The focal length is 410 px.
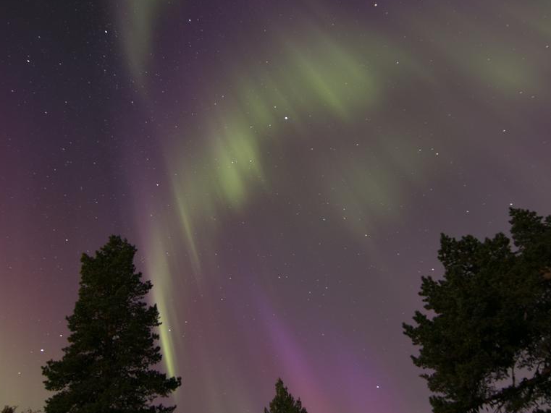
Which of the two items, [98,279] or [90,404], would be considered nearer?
[90,404]

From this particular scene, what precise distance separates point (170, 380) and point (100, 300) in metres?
5.40

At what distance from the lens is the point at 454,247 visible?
19848 mm

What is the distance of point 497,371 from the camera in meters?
17.1

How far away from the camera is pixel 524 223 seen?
22.5 m

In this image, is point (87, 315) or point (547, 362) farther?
point (87, 315)

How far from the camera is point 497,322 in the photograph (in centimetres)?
1656

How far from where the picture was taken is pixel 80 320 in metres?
21.1

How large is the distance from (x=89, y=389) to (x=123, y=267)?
6.75 metres

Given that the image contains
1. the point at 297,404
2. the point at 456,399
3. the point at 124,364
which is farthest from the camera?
the point at 297,404

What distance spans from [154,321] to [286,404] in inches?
808

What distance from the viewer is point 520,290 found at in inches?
676

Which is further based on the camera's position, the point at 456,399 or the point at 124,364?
the point at 124,364

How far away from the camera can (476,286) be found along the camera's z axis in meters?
17.4

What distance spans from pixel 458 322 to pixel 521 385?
13.0 ft

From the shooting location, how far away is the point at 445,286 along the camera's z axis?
18677 mm

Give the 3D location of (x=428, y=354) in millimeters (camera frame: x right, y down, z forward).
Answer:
(6435, 6231, 17560)

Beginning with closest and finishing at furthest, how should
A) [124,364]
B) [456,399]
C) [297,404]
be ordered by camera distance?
1. [456,399]
2. [124,364]
3. [297,404]

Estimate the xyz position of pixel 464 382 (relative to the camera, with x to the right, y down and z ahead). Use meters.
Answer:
(7.27, 6.80, 16.14)

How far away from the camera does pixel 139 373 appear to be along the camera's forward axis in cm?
2037

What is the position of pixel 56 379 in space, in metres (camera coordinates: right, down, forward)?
(-10.39, 8.20, 19.70)

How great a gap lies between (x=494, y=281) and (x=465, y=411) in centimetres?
533

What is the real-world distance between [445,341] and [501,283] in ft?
11.0
